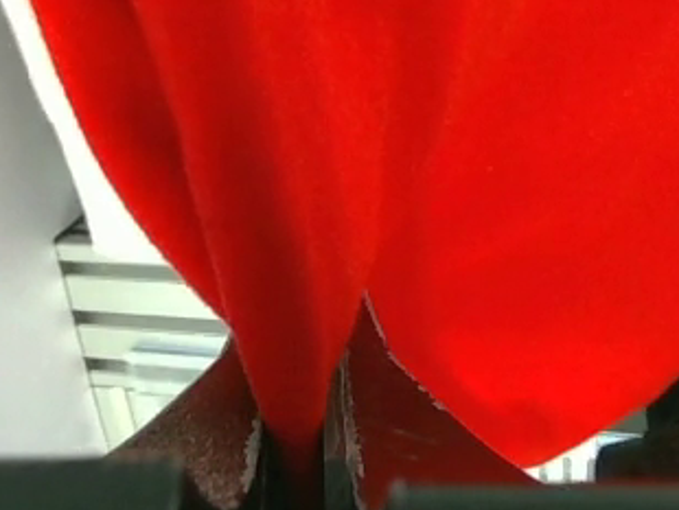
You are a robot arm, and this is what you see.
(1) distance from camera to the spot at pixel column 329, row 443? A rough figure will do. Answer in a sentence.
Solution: The range from the camera to the spot at pixel column 329, row 443 is 8 cm.
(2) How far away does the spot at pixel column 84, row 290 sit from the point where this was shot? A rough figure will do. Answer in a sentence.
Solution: The camera sees the spot at pixel column 84, row 290 at a depth of 45 cm.
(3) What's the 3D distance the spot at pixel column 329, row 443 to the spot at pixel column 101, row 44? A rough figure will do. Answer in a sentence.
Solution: As the crow flies, the spot at pixel column 329, row 443 to the spot at pixel column 101, row 44 is 5 cm.
